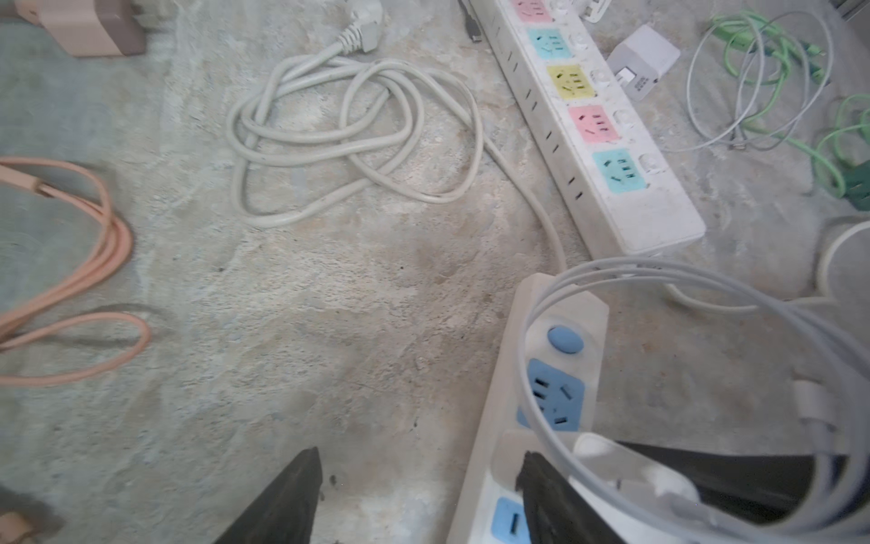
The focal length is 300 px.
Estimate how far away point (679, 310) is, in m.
0.23
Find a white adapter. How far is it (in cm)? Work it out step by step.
Location: (641, 59)
Endpoints: (620, 43), (660, 78)
Apparent span = sqrt((660 - 620)^2 + (78 - 43)^2) = 53 px
Real span ≈ 4.8 cm
Distance = focal length * real span / apparent span = 300 * 4.8 / 53 = 27.2 cm
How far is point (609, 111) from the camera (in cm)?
24.7
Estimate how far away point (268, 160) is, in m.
0.20
